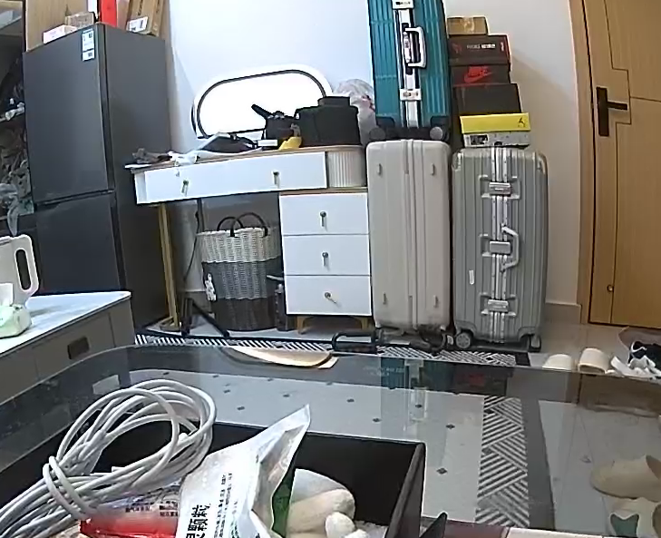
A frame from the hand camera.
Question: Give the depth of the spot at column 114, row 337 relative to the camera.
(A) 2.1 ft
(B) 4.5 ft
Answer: B

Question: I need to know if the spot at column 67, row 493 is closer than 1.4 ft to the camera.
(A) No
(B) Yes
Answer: B

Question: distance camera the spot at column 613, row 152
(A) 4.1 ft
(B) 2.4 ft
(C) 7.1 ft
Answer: C

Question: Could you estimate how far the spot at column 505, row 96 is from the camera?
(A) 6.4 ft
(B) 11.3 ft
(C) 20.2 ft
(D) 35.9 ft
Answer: A

